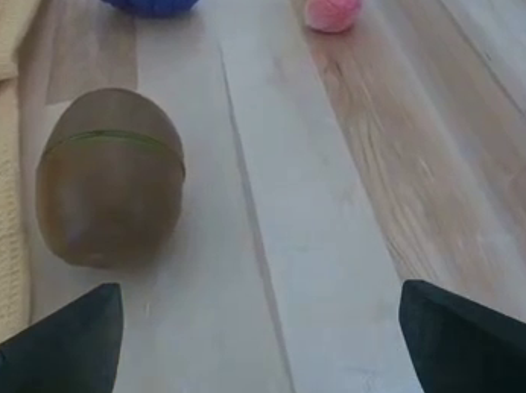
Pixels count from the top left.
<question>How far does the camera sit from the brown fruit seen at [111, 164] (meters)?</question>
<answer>0.155</answer>
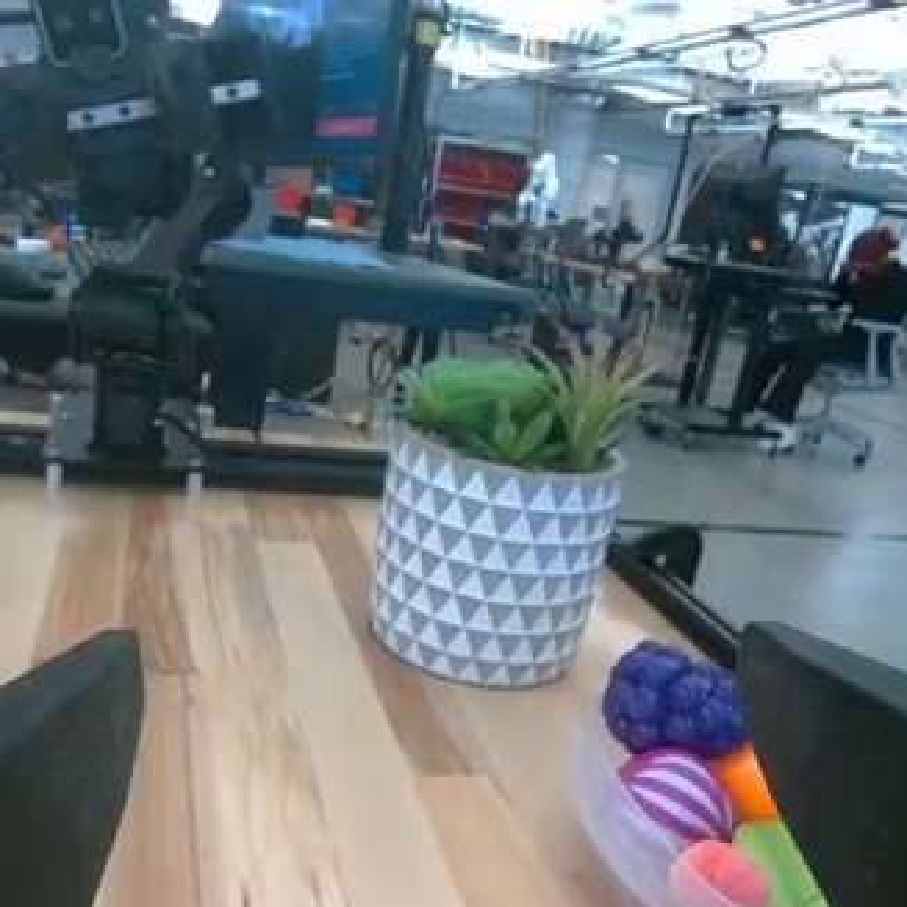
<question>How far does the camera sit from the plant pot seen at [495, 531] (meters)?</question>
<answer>0.458</answer>
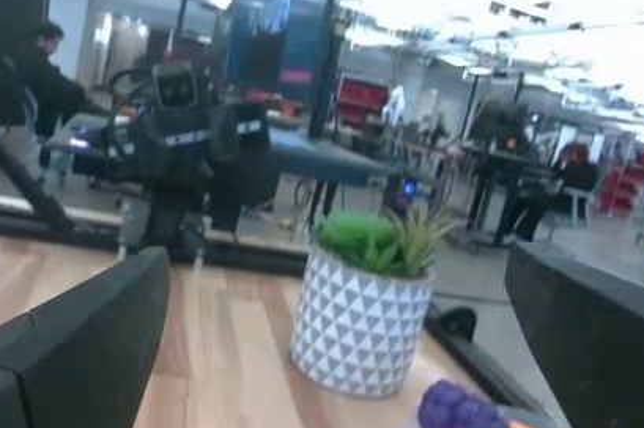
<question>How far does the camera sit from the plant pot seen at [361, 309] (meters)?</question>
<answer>0.478</answer>
